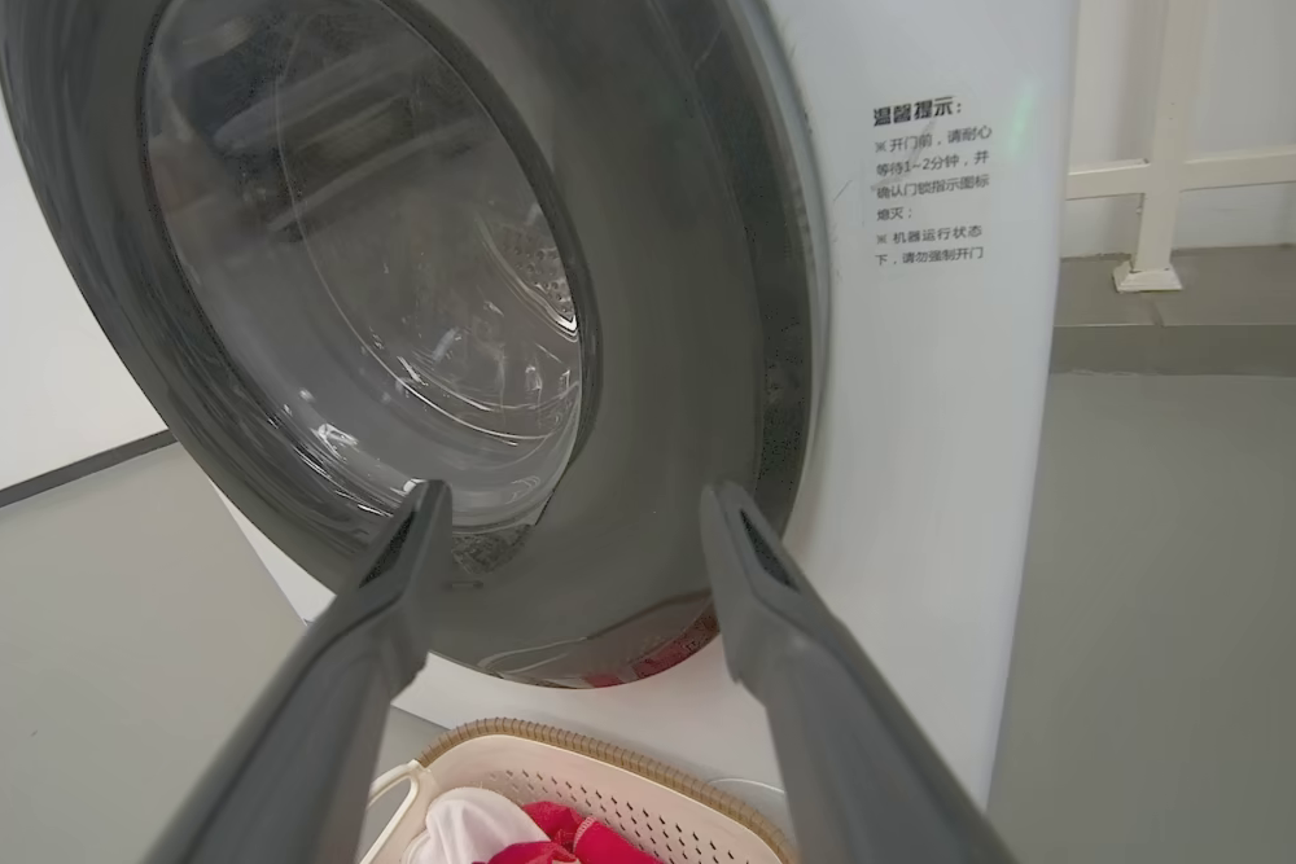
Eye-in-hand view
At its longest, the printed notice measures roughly five centimetres.
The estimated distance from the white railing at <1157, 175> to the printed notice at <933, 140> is one hundred five centimetres.
